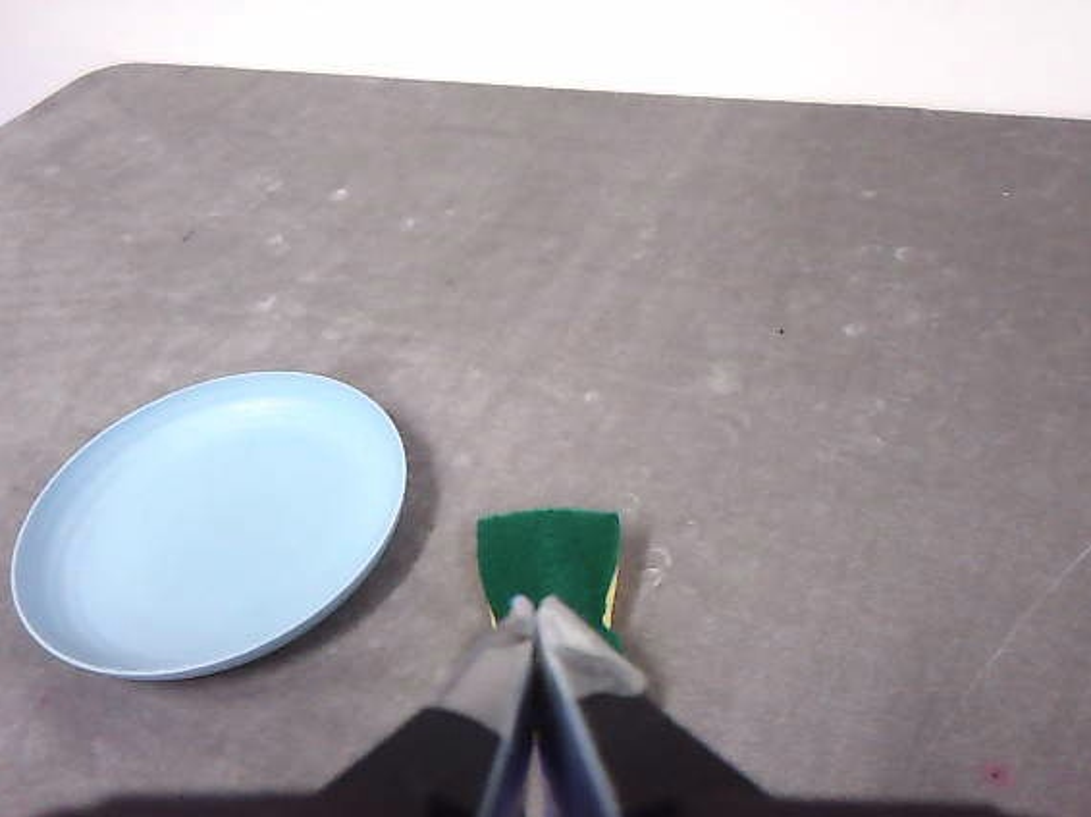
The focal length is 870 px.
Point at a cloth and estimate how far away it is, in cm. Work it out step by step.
Location: (550, 557)
Endpoints: (480, 579), (617, 579)
Apparent span = 617 - 480 = 137 px
Real span: about 6.2 cm
Distance = focal length * real span / apparent span = 870 * 6.2 / 137 = 39.4 cm
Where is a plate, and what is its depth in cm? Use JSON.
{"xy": [211, 521], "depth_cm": 46.9}
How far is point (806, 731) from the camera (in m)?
0.354
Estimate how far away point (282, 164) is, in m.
0.744
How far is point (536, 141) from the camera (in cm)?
71.8
